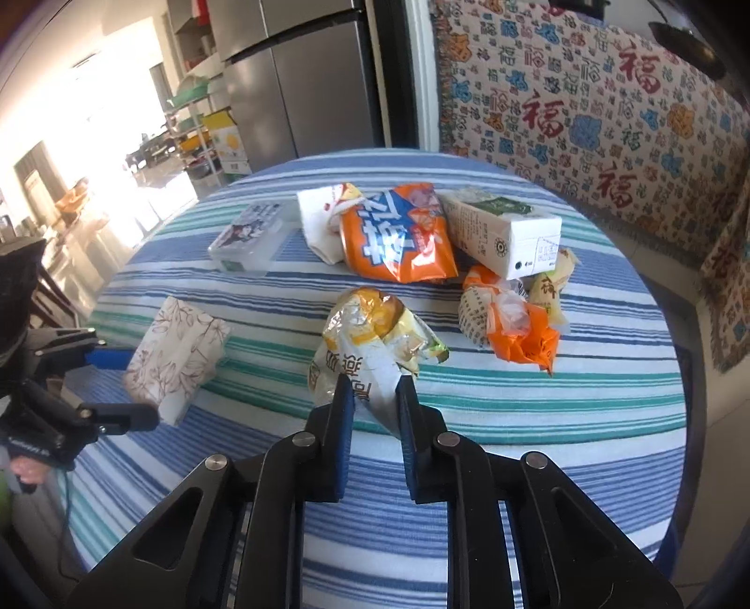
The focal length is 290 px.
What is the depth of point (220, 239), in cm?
24.3
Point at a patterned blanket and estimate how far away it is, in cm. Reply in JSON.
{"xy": [576, 104], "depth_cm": 43.2}
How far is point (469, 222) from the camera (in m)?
0.179
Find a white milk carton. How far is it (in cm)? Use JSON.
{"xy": [514, 237], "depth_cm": 14.7}
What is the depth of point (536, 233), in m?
0.149
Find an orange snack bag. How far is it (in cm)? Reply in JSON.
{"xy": [394, 235], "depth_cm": 19.4}
